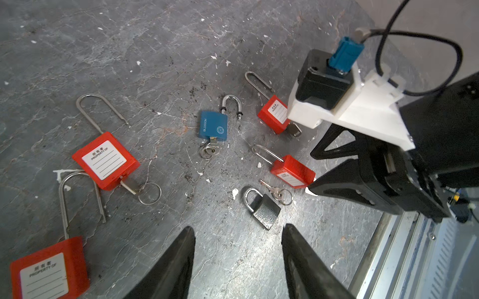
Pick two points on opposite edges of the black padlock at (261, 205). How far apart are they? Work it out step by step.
Real span ≈ 3.0 cm
Endpoints: (252, 214), (269, 198)
Span in pixels = sqrt((269 - 252)^2 + (214 - 198)^2) = 23 px
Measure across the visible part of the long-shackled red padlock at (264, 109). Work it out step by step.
Real span ≈ 4.2 cm
Endpoints: (257, 116), (279, 98)
Span in pixels = sqrt((279 - 257)^2 + (116 - 98)^2) = 28 px
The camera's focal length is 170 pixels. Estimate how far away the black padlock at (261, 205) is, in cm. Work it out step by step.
Depth = focal length * real span / span in pixels = 170 * 3.0 / 23 = 22.2 cm
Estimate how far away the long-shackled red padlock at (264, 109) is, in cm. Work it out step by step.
Depth = focal length * real span / span in pixels = 170 * 4.2 / 28 = 25.5 cm
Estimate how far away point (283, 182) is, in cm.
24.6
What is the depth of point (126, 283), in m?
0.16
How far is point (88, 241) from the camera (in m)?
0.17
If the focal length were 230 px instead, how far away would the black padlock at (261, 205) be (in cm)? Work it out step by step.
Depth = focal length * real span / span in pixels = 230 * 3.0 / 23 = 30.0 cm
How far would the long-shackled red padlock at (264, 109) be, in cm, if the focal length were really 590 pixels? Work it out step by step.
Depth = focal length * real span / span in pixels = 590 * 4.2 / 28 = 88.5 cm
